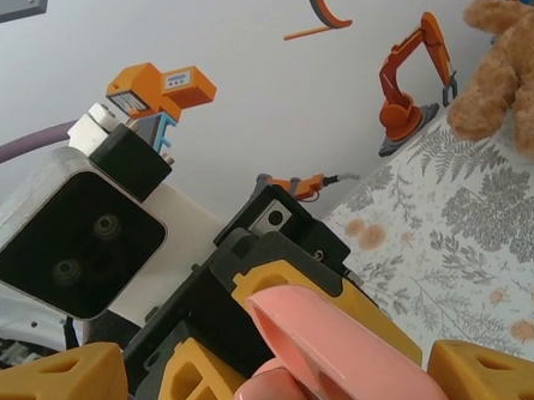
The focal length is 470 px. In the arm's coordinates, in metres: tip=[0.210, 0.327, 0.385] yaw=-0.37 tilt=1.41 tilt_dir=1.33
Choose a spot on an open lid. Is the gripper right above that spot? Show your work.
Open lid: at (351, 380)
Where the gripper would land: (309, 388)
Error right in the picture ≈ 0.017 m
Error up in the picture ≈ -0.010 m
Picture right, in the arm's axes = (cos(yaw), sin(yaw)) = (cos(-0.37), sin(-0.37)) = (0.932, -0.362)
Picture up, in the arm's axes = (-sin(yaw), cos(yaw)) = (0.362, 0.932)
Move = error right × picture right + error up × picture up = 0.017 × (0.932, -0.362) + (-0.010) × (0.362, 0.932) = (0.012, -0.015) m
Goal = tip + move = (0.210, 0.327) + (0.012, -0.015) = (0.222, 0.312) m
Length of the move = √(0.012² + (-0.015)²) = 0.019 m
Lined up (within 0.02 m)? 0.019 < 0.02, so yes
